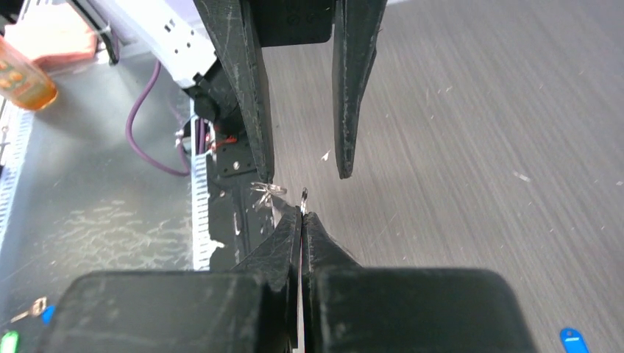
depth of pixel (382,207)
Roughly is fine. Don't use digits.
Forty-seven centimetres.
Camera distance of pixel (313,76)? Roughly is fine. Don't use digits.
Sixty centimetres.
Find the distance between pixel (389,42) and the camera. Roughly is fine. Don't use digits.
Sixty-one centimetres.
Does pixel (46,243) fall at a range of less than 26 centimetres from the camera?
No.
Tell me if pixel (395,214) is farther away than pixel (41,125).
No.
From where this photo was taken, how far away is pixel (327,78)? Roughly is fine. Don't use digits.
Fifty-nine centimetres.
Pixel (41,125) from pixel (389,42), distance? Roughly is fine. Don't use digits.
Seventy-two centimetres.
